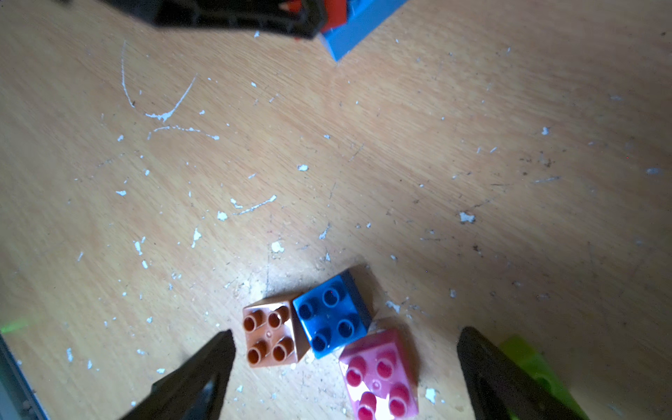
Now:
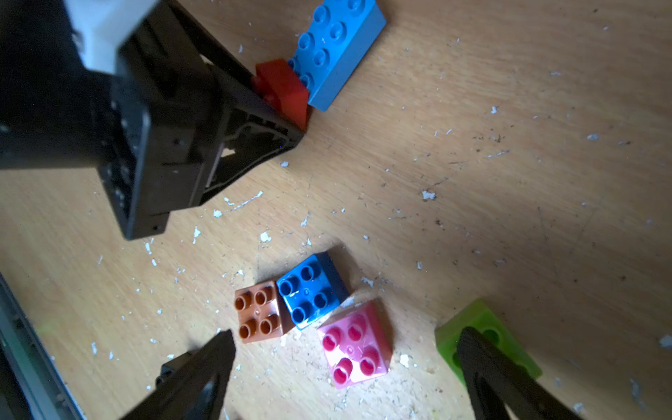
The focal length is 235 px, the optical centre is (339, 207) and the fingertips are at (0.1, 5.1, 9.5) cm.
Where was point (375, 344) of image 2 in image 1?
[405, 382]
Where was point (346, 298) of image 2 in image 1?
[370, 323]
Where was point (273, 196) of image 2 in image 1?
[289, 202]
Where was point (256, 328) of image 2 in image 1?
[266, 352]
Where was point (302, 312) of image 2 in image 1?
[323, 340]
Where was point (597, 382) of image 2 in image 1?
out of view
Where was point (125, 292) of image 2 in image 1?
[109, 295]
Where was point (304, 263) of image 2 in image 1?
[327, 285]
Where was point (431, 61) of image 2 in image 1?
[477, 69]
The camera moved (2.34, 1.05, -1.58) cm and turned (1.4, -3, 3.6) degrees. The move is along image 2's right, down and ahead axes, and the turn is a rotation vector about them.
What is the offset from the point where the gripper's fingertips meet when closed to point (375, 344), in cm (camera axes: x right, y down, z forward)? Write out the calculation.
Same point in image 1: (405, 382)
Lens distortion: small
With the camera's turn undone = (405, 382) rotated by (-1.4, 3, -3.6) degrees = (431, 389)
Parallax in x = 431 - 375 = 56 px
Pixels from centre = 431 - 339 = 92 px
Depth = (focal length * move right - pixels from centre * move ahead) / parallax = (235 * 2.34 - 92 * (-1.58)) / 56 = (549.9 - (-145.36)) / 56 = 695.26 / 56 = 12.4 cm
Right of the camera: about 1.8 cm
Down from the camera: about 6.7 cm
From the fingertips = (right, down, depth) - fingertips = (1.8, 6.7, 12.4) - (0.1, 5.1, 9.5) = (1.7, 1.6, 2.9) cm
Between the fingers? no
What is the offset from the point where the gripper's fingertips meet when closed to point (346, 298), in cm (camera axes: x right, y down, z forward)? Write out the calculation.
Same point in image 1: (370, 323)
Lens distortion: small
With the camera's turn undone = (370, 323) rotated by (-1.4, 3, -3.6) degrees = (391, 329)
Parallax in x = 391 - 346 = 45 px
Pixels from centre = 391 - 339 = 52 px
Depth = (focal length * move right - pixels from centre * move ahead) / parallax = (235 * 2.34 - 52 * (-1.58)) / 45 = (549.9 - (-82.16)) / 45 = 632.06 / 45 = 14.0 cm
Right of the camera: about 0.4 cm
Down from the camera: about 5.0 cm
From the fingertips = (right, down, depth) - fingertips = (0.4, 5.0, 14.0) - (0.1, 5.1, 9.5) = (0.3, -0.1, 4.5) cm
Between the fingers? no
